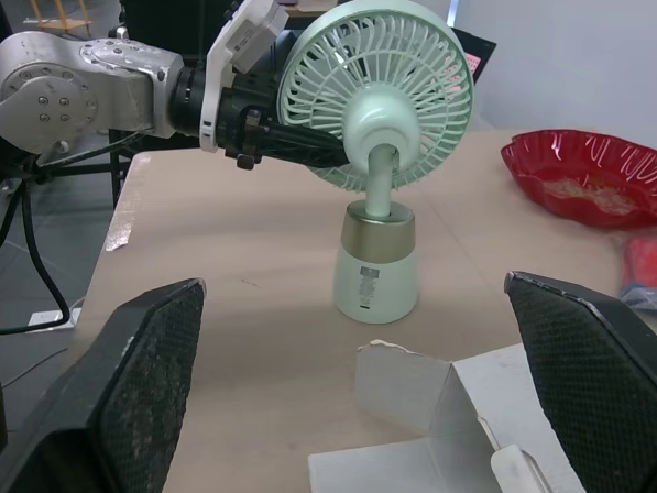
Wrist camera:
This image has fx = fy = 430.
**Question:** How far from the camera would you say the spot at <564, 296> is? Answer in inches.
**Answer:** 3.1 in

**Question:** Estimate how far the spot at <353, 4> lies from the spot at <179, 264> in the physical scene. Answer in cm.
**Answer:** 29.0 cm

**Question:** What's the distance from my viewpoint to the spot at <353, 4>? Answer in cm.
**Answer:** 29.5 cm

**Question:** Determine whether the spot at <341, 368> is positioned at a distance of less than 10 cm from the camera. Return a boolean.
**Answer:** False

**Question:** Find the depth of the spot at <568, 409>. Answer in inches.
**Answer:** 3.0 in

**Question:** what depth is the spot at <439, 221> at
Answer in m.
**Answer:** 0.515 m

